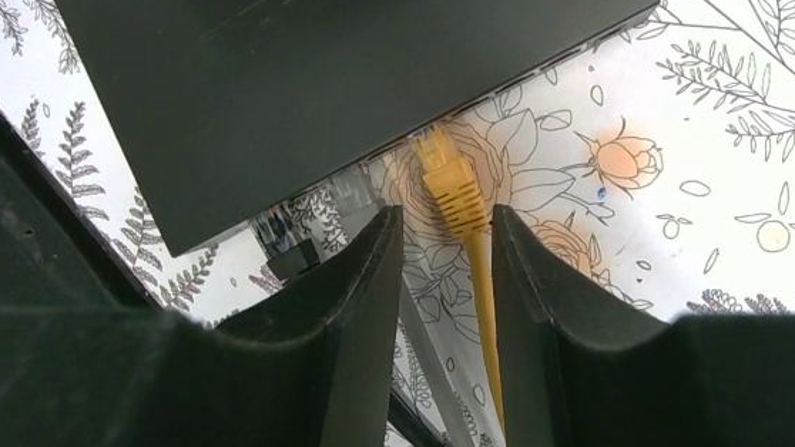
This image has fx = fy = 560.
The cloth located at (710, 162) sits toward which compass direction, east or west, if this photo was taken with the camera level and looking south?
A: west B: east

A

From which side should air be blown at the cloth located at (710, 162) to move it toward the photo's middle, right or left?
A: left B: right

B

